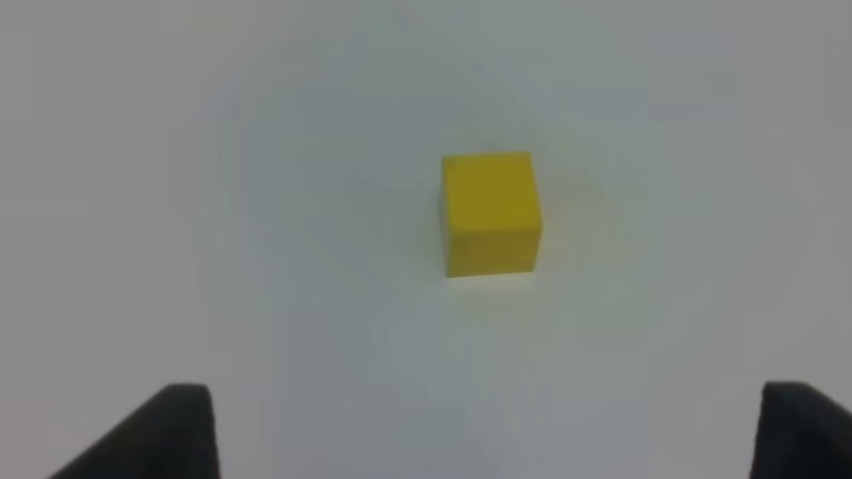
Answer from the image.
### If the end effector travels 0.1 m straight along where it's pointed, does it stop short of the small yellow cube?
Yes.

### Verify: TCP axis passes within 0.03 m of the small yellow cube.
No.

